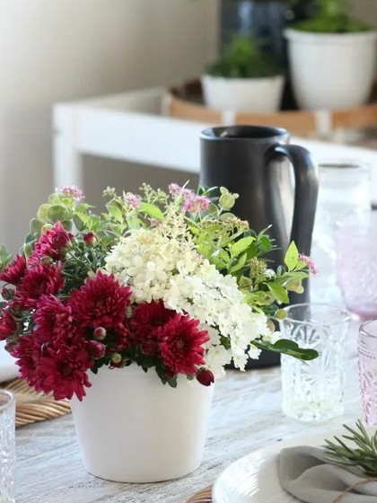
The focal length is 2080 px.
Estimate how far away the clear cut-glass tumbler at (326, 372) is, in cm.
196.6
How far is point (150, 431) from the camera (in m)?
1.791
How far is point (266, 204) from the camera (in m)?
2.053
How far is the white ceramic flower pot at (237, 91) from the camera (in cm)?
368.1
